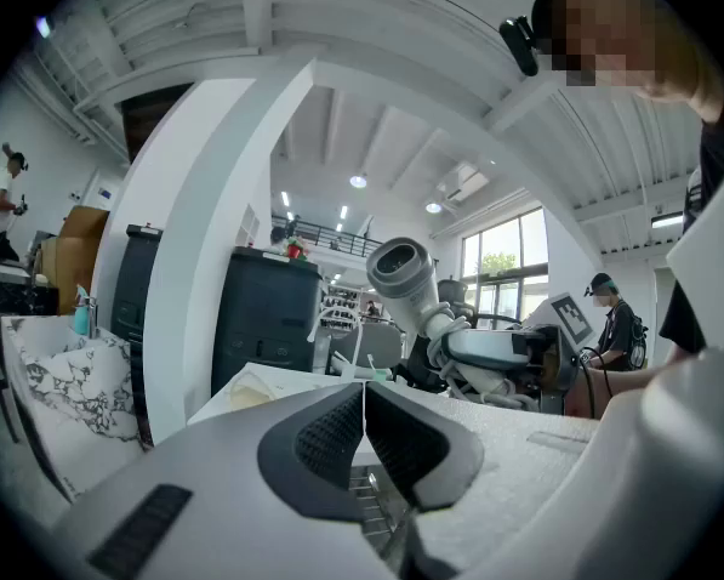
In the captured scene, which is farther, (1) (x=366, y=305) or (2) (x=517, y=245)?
(1) (x=366, y=305)

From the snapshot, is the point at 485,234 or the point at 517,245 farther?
the point at 485,234

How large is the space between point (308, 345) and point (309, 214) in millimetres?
6339

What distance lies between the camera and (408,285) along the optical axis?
0.18 meters

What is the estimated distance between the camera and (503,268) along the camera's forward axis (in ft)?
15.15

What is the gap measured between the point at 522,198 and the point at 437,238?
3.54 metres

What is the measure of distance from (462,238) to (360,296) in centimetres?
455.2

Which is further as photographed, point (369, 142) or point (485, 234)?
point (485, 234)

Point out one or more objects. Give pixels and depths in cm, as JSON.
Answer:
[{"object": "hair dryer", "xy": [405, 282], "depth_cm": 18.4}]

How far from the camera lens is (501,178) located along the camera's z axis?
390.4cm

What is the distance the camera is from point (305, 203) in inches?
234.85

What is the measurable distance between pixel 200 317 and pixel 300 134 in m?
5.88

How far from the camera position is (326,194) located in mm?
5850

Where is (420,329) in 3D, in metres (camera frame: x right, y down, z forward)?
(0.069, 0.047, 0.211)

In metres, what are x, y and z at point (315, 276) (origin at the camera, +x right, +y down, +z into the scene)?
(-0.252, -0.076, 0.983)

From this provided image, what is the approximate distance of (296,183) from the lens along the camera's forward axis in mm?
5462

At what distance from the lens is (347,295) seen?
6950 millimetres

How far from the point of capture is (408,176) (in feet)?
17.34
